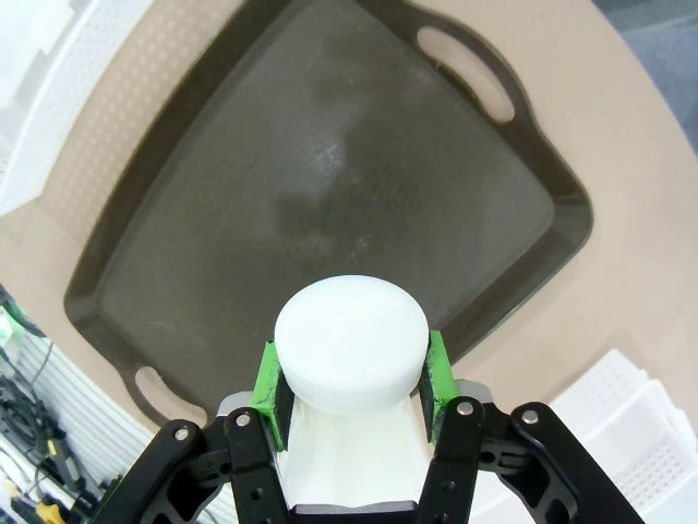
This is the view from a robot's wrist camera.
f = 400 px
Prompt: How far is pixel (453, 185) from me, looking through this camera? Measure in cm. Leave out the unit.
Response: 27.1

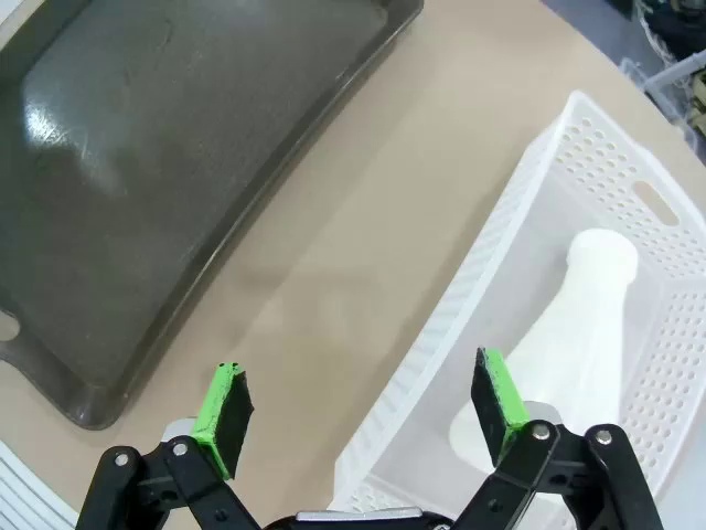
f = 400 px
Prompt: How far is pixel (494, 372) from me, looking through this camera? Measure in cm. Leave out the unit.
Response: 11.8

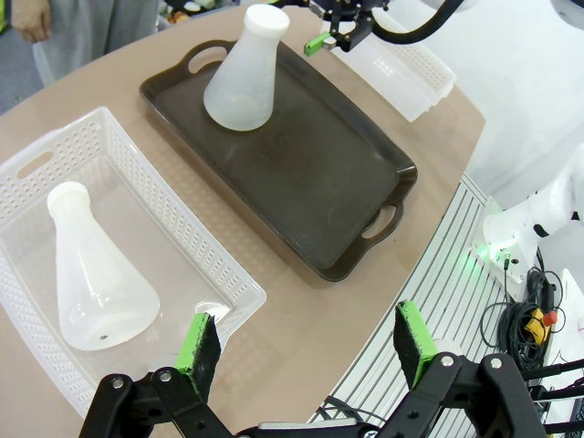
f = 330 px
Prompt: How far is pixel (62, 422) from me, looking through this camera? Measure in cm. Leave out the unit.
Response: 24.7

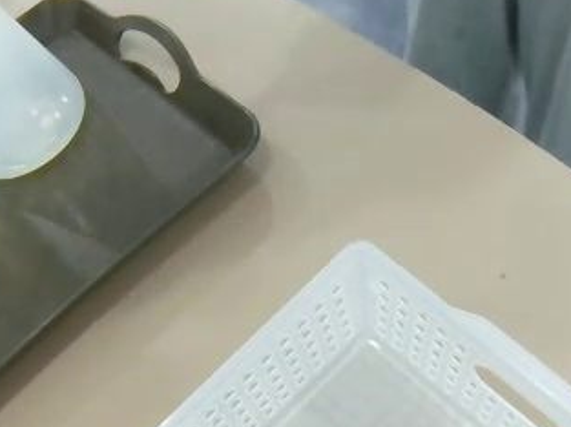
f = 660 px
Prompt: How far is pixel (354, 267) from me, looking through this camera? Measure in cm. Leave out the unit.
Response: 31.1

